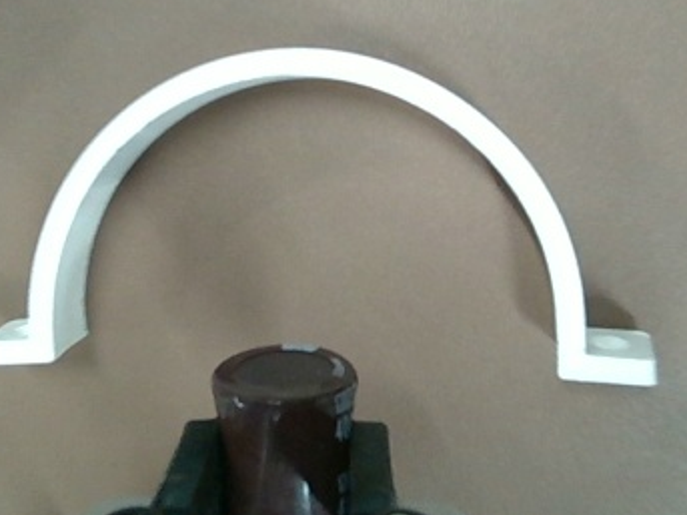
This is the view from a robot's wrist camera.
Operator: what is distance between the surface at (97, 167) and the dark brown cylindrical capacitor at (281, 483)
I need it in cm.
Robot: I get 11.8 cm.
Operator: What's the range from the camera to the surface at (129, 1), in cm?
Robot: Looks like 23.2 cm.
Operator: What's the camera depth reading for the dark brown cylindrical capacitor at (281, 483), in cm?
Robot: 14.7 cm or so.
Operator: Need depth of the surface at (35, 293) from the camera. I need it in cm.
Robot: Around 23.1 cm.
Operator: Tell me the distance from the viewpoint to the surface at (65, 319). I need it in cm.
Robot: The surface at (65, 319) sits about 24.1 cm away.
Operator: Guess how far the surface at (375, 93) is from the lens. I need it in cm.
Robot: 22.8 cm, roughly.
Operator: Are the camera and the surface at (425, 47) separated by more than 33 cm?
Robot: no
